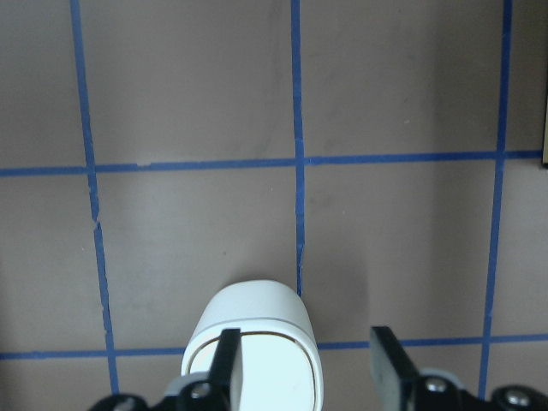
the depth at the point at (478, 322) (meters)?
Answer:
It's about 0.495 m away.
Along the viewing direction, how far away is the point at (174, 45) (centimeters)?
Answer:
Depth: 43.6 cm.
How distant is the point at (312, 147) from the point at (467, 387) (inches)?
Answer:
Close to 14.5 in.
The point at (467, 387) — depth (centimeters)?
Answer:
I'd estimate 51.0 cm.
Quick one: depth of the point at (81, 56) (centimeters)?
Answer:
43.8 cm.
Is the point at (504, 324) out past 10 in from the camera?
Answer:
Yes
